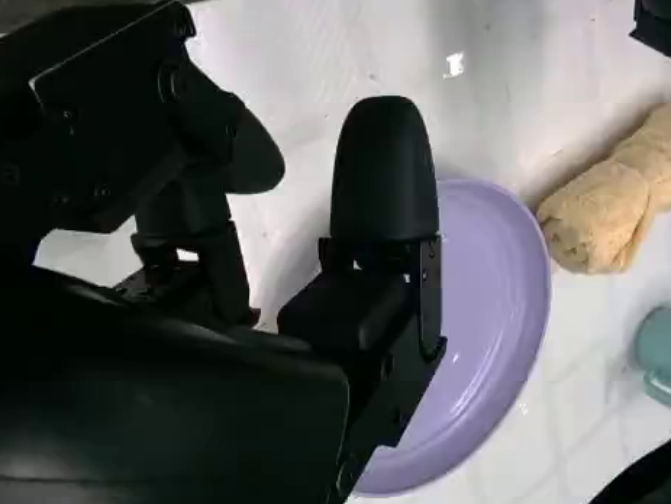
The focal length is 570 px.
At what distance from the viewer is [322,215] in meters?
0.30

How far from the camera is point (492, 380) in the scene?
15.32 inches

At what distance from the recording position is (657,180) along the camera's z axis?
0.37m

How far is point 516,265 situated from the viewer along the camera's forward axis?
374 millimetres

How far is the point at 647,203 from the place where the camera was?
368 millimetres

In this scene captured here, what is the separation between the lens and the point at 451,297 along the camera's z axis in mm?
362

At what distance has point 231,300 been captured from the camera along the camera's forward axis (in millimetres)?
132
